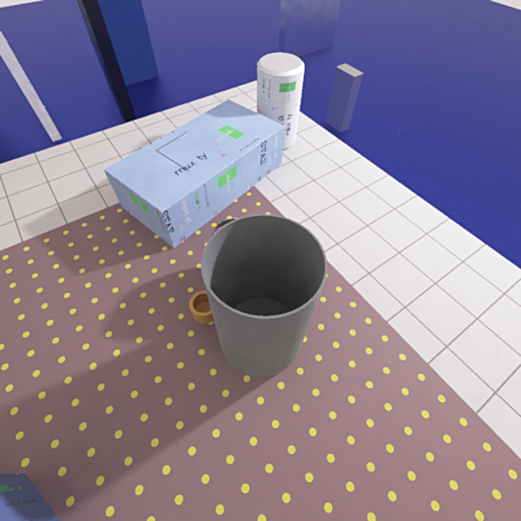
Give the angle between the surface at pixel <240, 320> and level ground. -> 90 deg
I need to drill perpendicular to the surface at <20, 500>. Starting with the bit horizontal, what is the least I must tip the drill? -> 0 deg
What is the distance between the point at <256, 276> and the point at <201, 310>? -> 3 inches
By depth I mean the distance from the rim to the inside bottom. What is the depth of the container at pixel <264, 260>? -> 5 inches
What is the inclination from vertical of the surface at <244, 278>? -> 0 deg
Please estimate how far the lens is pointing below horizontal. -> 55 deg
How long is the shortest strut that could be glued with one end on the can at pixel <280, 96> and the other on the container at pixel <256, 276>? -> 11 inches
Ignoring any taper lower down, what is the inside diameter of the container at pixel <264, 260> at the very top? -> 3 inches
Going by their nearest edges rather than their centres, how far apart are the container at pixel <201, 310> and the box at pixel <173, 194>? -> 3 inches
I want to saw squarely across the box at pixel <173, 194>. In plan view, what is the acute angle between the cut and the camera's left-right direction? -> 39 deg
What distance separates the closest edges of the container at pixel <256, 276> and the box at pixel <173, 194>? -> 4 inches
